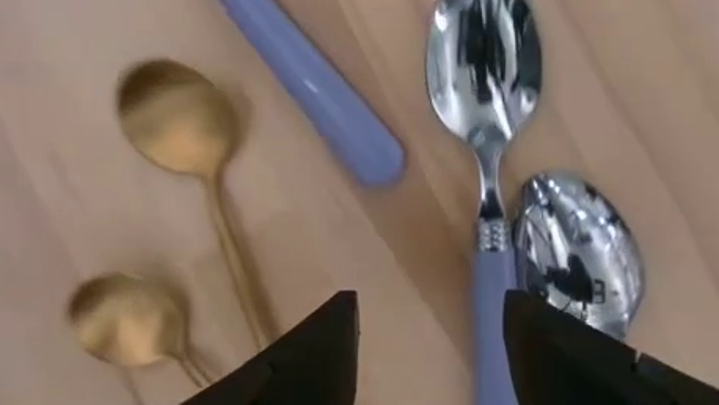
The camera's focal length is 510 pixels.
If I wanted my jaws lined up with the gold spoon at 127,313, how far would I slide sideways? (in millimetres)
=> 102 millimetres left
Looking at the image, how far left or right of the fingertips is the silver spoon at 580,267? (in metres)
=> 0.046 metres right
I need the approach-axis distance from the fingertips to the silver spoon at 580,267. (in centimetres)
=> ~4.0 centimetres
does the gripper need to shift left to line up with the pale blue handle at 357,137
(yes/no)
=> Yes
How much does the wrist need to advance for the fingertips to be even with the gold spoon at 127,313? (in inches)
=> ~2.3 inches
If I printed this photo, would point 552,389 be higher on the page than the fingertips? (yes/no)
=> No
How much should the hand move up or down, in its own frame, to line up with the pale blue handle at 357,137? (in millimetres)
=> 23 millimetres up
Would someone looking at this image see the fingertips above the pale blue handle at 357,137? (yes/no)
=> No
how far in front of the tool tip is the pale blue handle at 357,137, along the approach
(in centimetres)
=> ~6.7 centimetres
